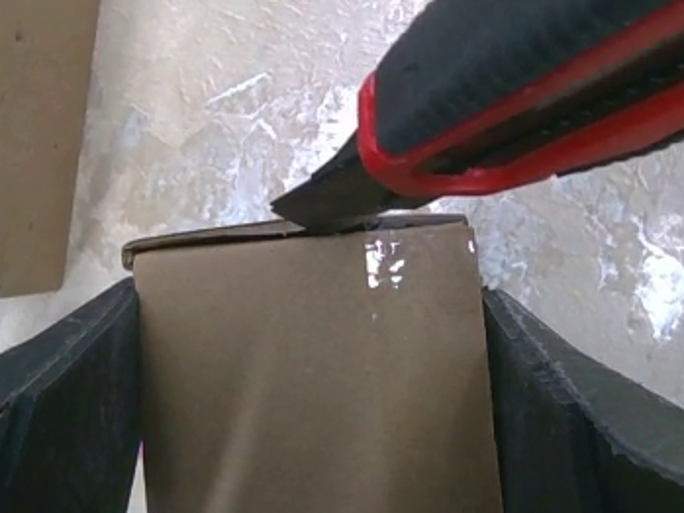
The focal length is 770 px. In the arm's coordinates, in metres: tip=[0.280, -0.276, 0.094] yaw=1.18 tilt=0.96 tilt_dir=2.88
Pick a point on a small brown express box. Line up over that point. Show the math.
Small brown express box: at (308, 468)
Going straight down, the gripper lands at: (317, 306)
Offset right in the picture ≈ 0.003 m
Offset up in the picture ≈ -0.026 m
Picture right, in the arm's axes = (cos(yaw), sin(yaw)) = (cos(1.18), sin(1.18)) = (0.381, 0.925)
Picture up, in the arm's axes = (-sin(yaw), cos(yaw)) = (-0.925, 0.381)
Move = offset right × picture right + offset up × picture up = 0.003 × (0.381, 0.925) + (-0.026) × (-0.925, 0.381) = (0.025, -0.007) m
Goal = tip + move = (0.280, -0.276) + (0.025, -0.007) = (0.305, -0.283) m
Distance to move = √(0.025² + (-0.007)²) = 0.026 m
Lined up before the move (within 0.02 m)? 0.026 ≥ 0.02, so no
